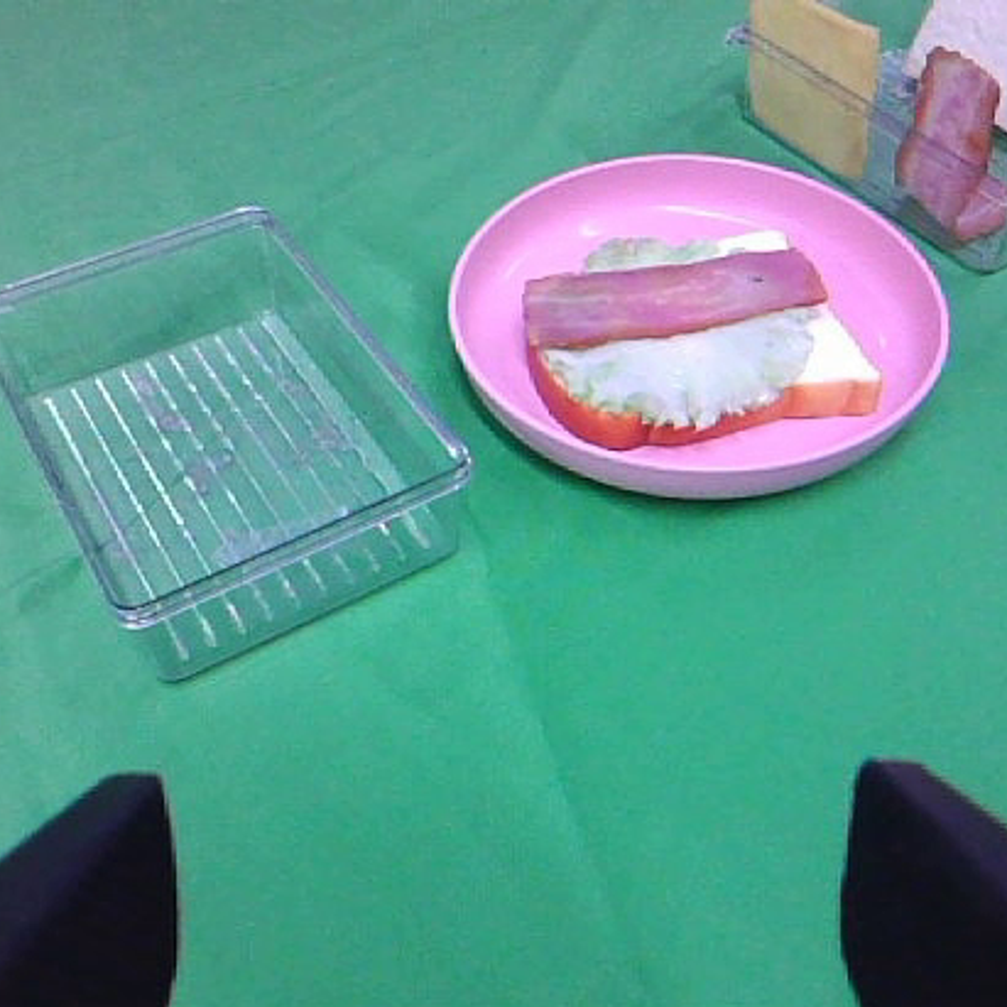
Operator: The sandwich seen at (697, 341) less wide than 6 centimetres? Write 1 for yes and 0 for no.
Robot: 0
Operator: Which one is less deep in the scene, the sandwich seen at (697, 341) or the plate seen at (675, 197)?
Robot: The sandwich.
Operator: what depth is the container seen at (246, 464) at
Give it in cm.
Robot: 50.0 centimetres.
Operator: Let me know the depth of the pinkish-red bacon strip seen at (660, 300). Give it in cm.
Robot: 52.0 centimetres.
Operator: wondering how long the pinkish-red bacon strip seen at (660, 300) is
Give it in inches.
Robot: 5.0 inches.
